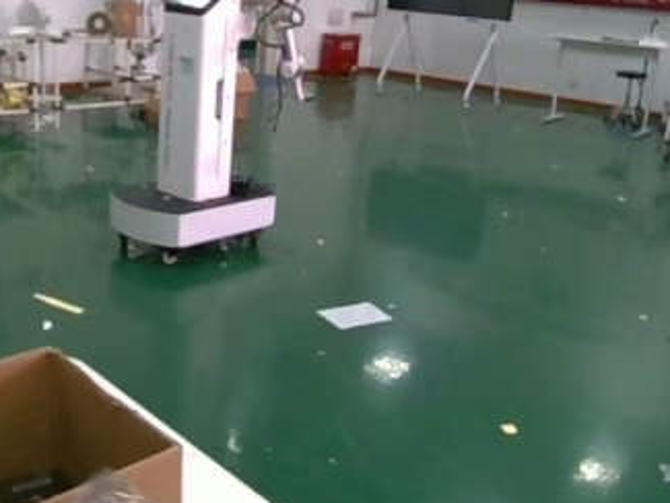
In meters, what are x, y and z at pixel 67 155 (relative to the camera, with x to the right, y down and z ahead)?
(-1.751, -0.626, 5.150)

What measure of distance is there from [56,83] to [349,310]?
437.9 centimetres

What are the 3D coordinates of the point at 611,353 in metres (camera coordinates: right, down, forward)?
(1.012, 0.372, 3.072)

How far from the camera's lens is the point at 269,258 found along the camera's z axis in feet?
12.085

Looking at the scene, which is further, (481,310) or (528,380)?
(481,310)

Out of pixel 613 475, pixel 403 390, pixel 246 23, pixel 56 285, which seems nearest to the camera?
pixel 613 475

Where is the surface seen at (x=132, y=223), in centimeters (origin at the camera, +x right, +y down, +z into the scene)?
(-87.4, -12.1, 344.3)

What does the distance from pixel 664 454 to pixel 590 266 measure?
1.574m

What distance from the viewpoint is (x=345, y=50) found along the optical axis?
27.863 ft

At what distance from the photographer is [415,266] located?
374.3 centimetres

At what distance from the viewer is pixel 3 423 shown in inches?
32.68

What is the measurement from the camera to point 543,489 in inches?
88.01

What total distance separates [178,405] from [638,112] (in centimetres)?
589.2

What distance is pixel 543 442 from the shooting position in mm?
2458

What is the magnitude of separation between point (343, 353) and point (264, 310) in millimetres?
439

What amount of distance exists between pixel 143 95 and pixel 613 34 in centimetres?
416.2

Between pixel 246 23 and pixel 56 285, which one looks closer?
pixel 56 285

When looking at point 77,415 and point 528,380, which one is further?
point 528,380

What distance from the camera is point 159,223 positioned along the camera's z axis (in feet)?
11.124

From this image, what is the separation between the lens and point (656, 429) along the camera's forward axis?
2.579 metres

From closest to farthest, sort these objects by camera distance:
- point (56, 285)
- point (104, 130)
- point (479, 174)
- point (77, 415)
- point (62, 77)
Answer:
point (77, 415)
point (56, 285)
point (479, 174)
point (104, 130)
point (62, 77)

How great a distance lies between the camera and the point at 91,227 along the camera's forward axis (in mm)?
3885

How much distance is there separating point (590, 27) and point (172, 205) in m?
5.151
